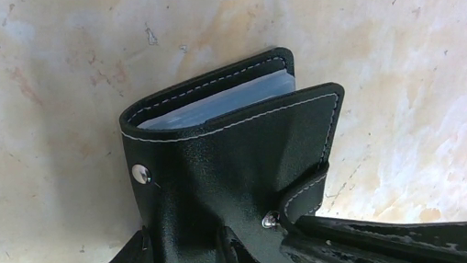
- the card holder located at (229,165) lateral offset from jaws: right by 1.5 cm
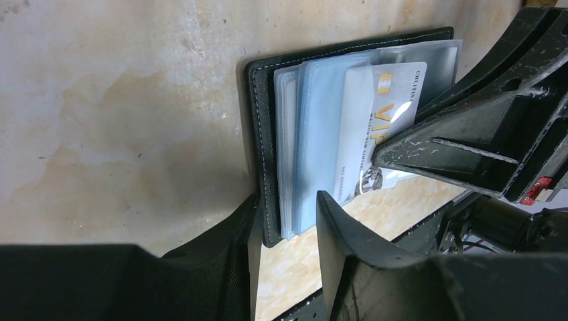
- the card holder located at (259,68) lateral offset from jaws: left by 1.2 cm
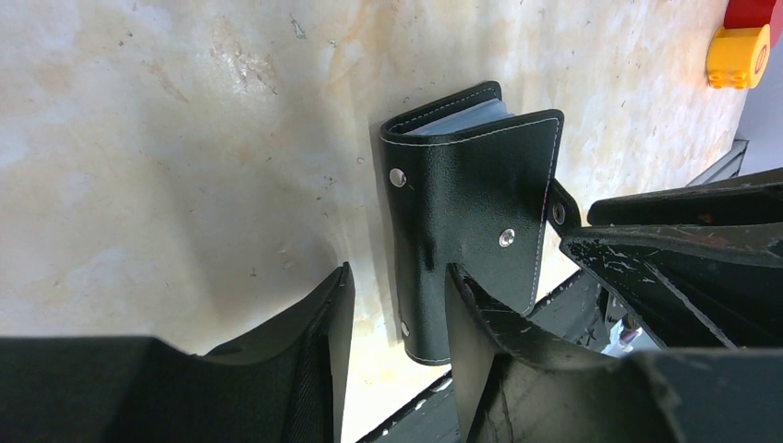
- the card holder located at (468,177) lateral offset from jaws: right by 2.5 cm
